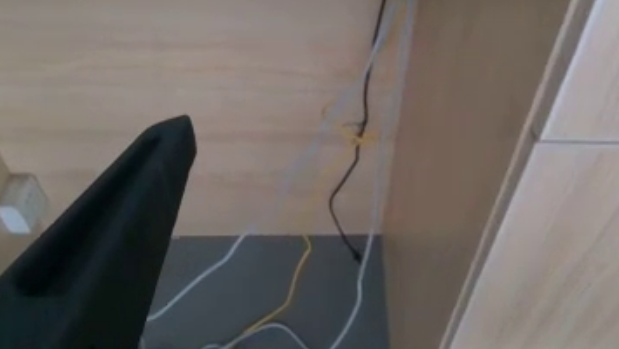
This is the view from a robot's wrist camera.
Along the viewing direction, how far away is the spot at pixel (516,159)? 0.451 m.
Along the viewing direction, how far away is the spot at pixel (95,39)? 0.926 m.
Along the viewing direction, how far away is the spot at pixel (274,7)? 0.862 m.
